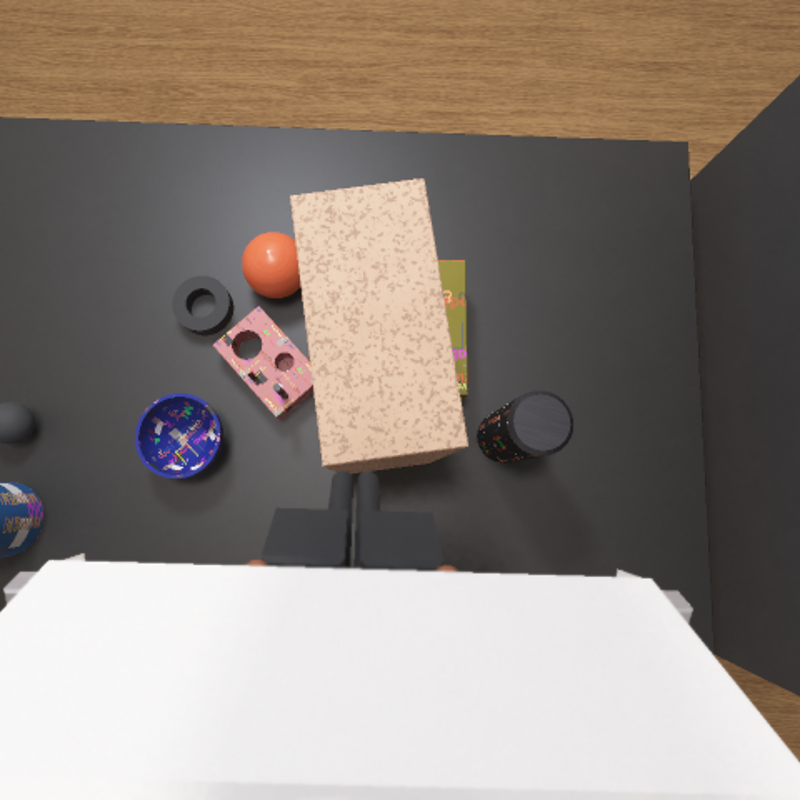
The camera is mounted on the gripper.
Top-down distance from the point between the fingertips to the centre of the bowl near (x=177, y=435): 19.1 cm
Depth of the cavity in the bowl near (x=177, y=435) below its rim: 4.2 cm
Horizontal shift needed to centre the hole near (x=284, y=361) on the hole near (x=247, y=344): 4.3 cm
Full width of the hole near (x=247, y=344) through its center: 3.1 cm
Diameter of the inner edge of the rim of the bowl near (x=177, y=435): 7.6 cm
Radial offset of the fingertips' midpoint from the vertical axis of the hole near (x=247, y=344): 19.3 cm
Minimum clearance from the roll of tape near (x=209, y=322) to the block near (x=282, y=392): 1.8 cm
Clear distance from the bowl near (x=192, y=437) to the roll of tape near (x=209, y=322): 7.3 cm
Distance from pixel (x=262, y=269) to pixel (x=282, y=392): 12.5 cm
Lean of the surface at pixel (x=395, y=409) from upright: 90°
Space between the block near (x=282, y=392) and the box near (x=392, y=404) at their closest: 0.6 cm
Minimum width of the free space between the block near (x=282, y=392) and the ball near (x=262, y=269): 1.2 cm
